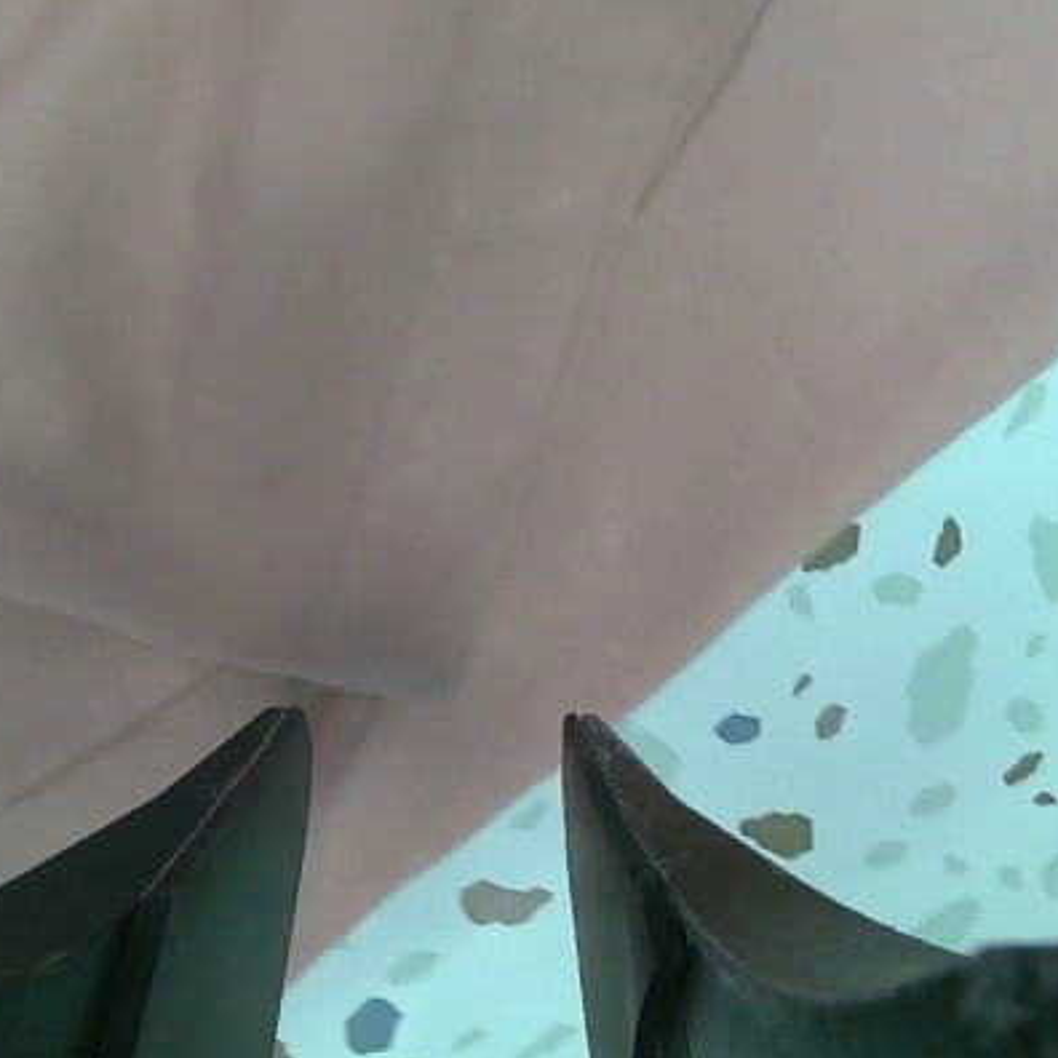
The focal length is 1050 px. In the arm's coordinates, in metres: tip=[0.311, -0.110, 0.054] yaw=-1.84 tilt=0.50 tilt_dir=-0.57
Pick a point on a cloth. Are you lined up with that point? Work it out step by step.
Cloth: pixel (166, 321)
Spot straight below the gripper: (403, 609)
Offset right in the image ≈ -0.036 m
Offset up in the image ≈ 0.052 m
Image right, in the arm's axes = (cos(yaw), sin(yaw)) = (cos(-1.84), sin(-1.84)) = (-0.266, -0.964)
Image up, in the arm's axes = (-sin(yaw), cos(yaw)) = (0.964, -0.266)
Move = offset right × image right + offset up × image up = -0.036 × (-0.266, -0.964) + 0.052 × (0.964, -0.266) = (0.060, 0.021) m
New position = tip + move = (0.311, -0.110) + (0.060, 0.021) = (0.371, -0.089) m
Distance to move = √(0.060² + 0.021²) = 0.064 m
Lined up (within 0.02 m)? 0.064 ≥ 0.02, so no
